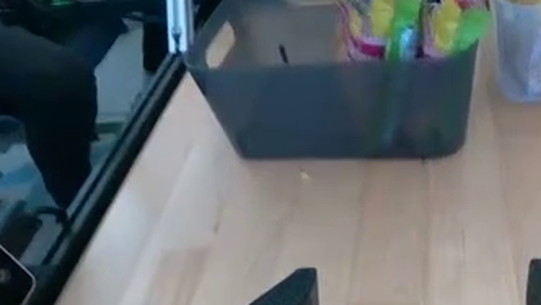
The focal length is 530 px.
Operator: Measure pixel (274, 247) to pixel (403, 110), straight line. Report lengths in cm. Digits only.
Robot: 11.9
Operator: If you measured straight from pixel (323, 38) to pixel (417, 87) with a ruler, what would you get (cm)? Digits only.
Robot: 14.1
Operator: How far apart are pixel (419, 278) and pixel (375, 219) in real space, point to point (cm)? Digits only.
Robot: 5.4
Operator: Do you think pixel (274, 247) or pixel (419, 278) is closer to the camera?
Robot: pixel (419, 278)
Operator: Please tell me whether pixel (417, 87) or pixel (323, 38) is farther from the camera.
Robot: pixel (323, 38)
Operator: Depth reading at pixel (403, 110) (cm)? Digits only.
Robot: 33.4
